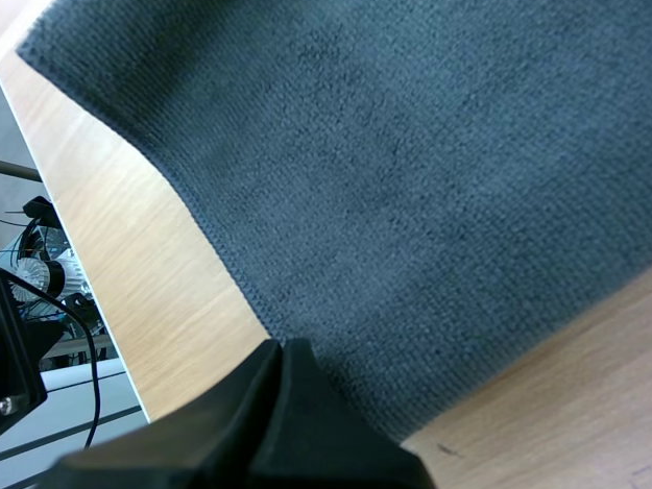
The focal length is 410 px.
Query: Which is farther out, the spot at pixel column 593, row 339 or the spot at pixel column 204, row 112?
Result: The spot at pixel column 204, row 112.
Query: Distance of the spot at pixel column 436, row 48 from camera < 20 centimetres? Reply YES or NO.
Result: YES.
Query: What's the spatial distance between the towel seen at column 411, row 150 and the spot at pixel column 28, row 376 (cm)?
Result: 21.9 centimetres.
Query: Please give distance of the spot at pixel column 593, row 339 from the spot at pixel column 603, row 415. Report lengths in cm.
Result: 2.1 centimetres.
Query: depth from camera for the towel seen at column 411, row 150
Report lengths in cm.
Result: 11.9 centimetres.
